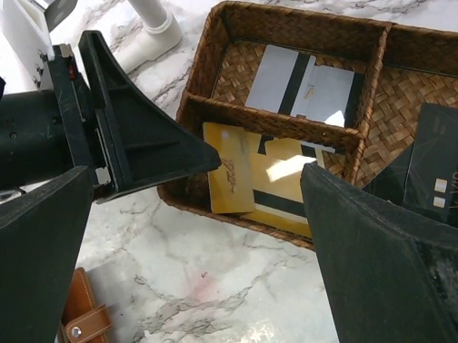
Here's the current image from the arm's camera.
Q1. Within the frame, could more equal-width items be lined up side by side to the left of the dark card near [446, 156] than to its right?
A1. Yes

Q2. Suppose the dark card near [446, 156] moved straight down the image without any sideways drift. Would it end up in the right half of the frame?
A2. Yes

